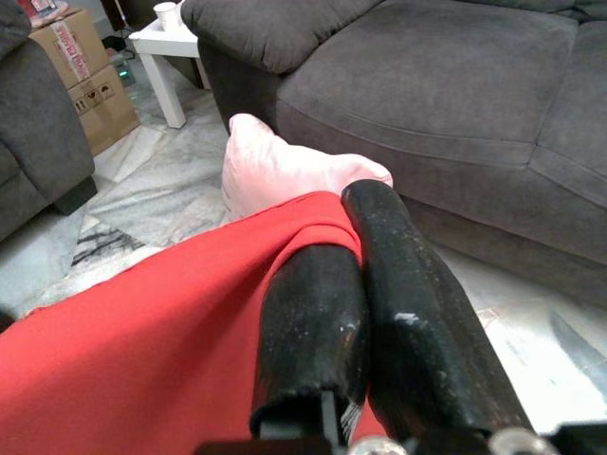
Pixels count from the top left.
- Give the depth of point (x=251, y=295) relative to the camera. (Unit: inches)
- 3 in
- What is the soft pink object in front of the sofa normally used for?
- It is a pillow, used for resting your head or for comfort.
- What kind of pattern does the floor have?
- Grey and white marble veining
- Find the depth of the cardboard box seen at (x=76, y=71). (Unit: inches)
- 46 in
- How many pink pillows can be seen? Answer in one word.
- One
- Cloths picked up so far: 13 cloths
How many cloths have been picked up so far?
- 13 cloths
